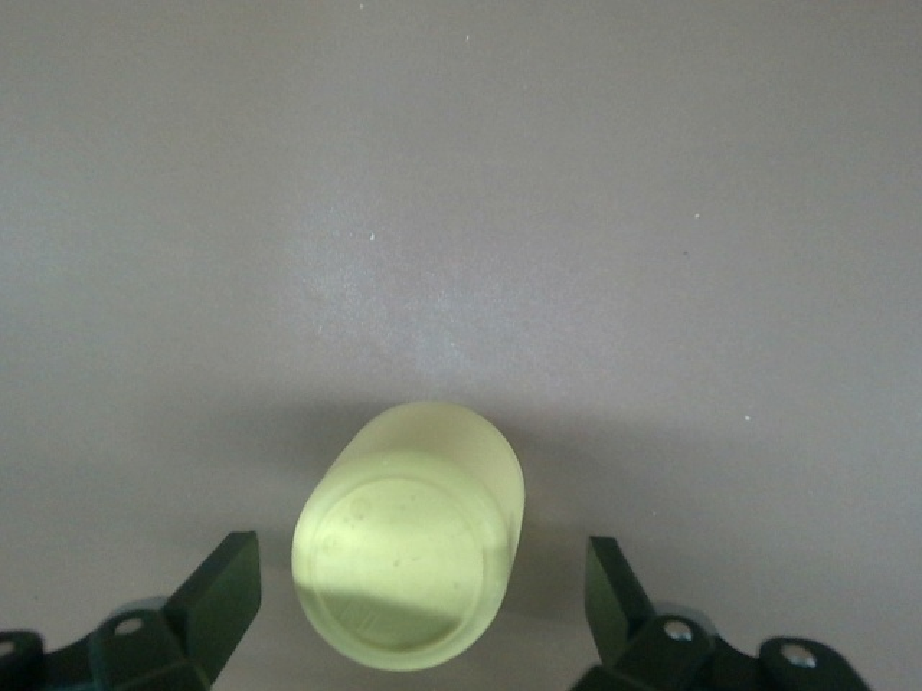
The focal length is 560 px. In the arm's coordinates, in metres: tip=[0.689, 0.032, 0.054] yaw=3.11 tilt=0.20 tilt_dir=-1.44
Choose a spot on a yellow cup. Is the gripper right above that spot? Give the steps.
Yellow cup: at (408, 529)
Where the gripper would land: (427, 550)
Offset right in the picture: about -0.002 m
Offset up in the picture: about 0.013 m
Picture right, in the arm's axes = (cos(yaw), sin(yaw)) = (cos(3.11), sin(3.11)) = (-1.000, 0.032)
Picture up, in the arm's axes = (-sin(yaw), cos(yaw)) = (-0.032, -1.000)
Move = offset right * picture right + offset up * picture up = -0.002 * (-1.000, 0.032) + 0.013 * (-0.032, -1.000) = (0.002, -0.013) m
Target = tip + move = (0.689, 0.032) + (0.002, -0.013) = (0.691, 0.019) m
Length of the move = sqrt(0.002^2 + (-0.013)^2) = 0.013 m
Lined up (within 0.02 m)? 0.013 < 0.02, so yes
